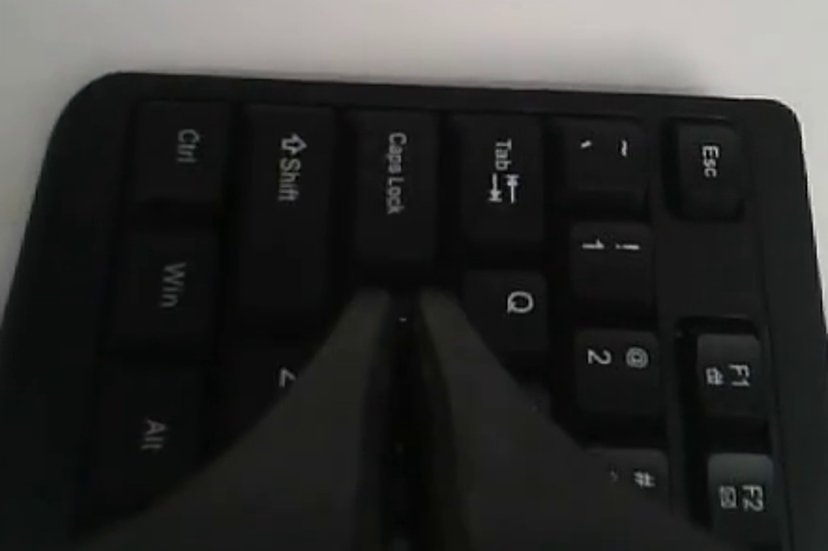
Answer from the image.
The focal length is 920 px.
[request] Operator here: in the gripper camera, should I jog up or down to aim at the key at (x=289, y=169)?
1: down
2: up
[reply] 2: up
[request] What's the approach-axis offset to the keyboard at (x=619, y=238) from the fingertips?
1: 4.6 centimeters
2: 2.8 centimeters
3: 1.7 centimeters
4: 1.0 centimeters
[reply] 1: 4.6 centimeters
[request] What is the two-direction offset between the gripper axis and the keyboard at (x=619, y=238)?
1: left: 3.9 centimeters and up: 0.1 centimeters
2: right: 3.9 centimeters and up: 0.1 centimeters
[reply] 2: right: 3.9 centimeters and up: 0.1 centimeters
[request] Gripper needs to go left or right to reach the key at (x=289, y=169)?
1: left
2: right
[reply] 1: left
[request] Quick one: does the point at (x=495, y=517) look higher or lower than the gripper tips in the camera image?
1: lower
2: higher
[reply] 1: lower
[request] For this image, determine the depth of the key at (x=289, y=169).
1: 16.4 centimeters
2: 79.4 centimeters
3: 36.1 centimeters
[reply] 1: 16.4 centimeters
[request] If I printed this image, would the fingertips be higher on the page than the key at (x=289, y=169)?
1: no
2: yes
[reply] 1: no
